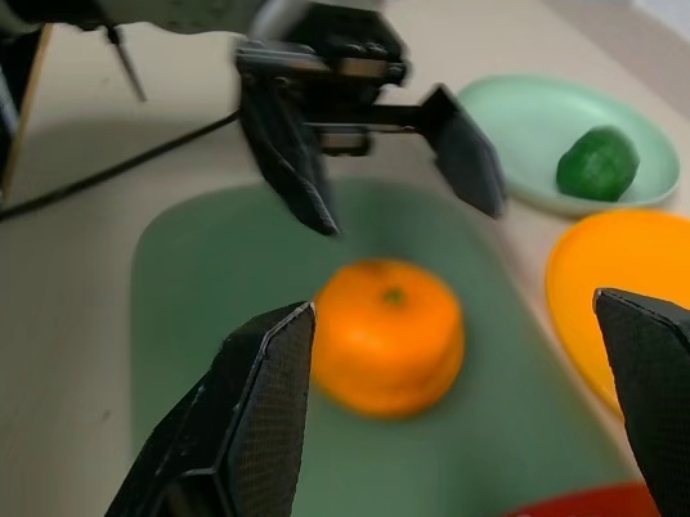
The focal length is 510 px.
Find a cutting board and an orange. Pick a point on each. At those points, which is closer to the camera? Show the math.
Cutting board: pixel (458, 485), depth ≈ 22.1 cm
Orange: pixel (388, 356), depth ≈ 20.0 cm
Compare the depths: 20.0 < 22.1
Answer: orange
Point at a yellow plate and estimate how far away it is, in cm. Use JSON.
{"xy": [688, 263], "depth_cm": 35.0}
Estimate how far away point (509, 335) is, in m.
0.284
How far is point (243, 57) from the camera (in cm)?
18.4
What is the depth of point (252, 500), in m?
0.064
